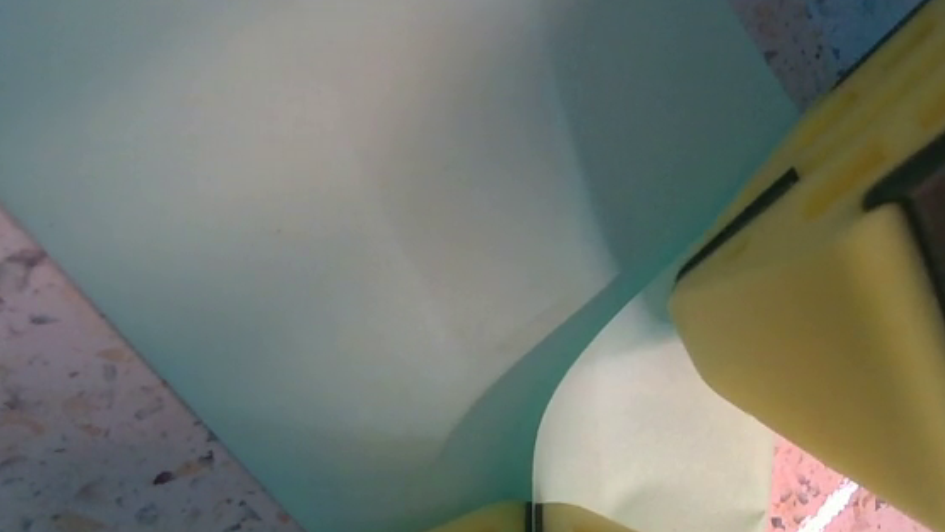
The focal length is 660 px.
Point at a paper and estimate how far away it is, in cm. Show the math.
Location: (359, 148)
Edges: (26, 226), (704, 226)
Size in the image = 704 - 26 = 678 px
Real size ~ 8.9 cm
Distance = focal length * real size / size in the image = 660 * 8.9 / 678 = 8.7 cm
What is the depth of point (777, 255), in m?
0.061
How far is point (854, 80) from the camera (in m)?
0.086
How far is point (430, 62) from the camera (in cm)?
8.7
